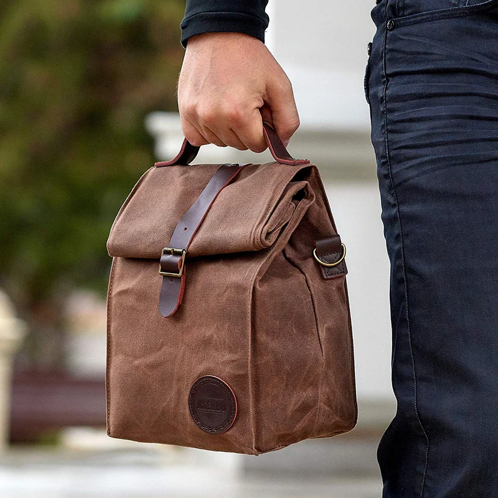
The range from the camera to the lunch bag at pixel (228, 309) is 1.207 m.
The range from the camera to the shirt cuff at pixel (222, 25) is 1.212 m.
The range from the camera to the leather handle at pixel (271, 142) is 1.249 m.
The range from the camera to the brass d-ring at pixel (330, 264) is 1.262 m.
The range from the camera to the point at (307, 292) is 1.236 m.
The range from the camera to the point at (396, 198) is 1.151 m.
